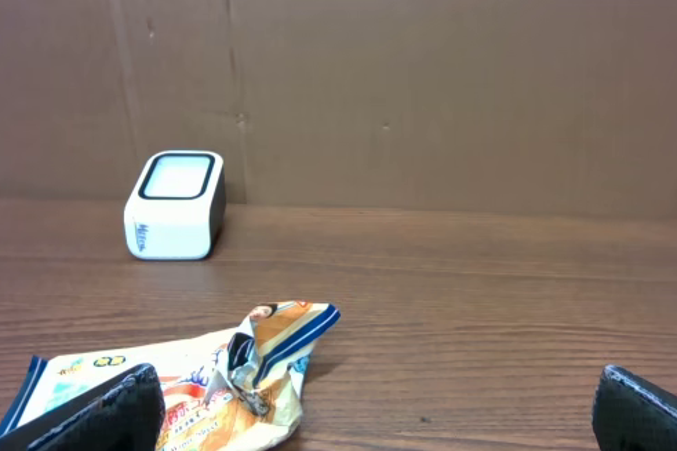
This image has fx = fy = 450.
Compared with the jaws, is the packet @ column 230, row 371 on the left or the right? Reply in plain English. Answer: The packet @ column 230, row 371 is positioned to the gripper's left.
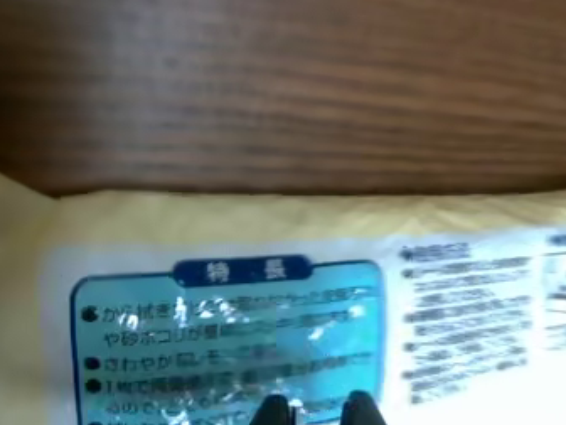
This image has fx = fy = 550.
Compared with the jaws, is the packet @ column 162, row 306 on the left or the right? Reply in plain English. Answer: The packet @ column 162, row 306 is positioned to the gripper's left.
